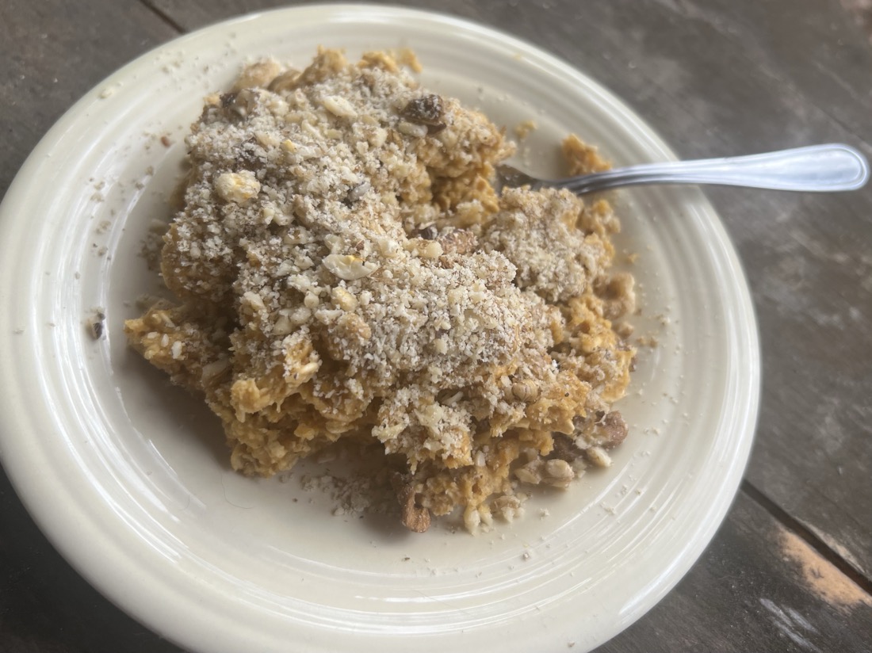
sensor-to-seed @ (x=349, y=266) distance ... 239 millimetres.
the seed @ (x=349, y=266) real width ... 8 millimetres.
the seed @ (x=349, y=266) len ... 16 millimetres.
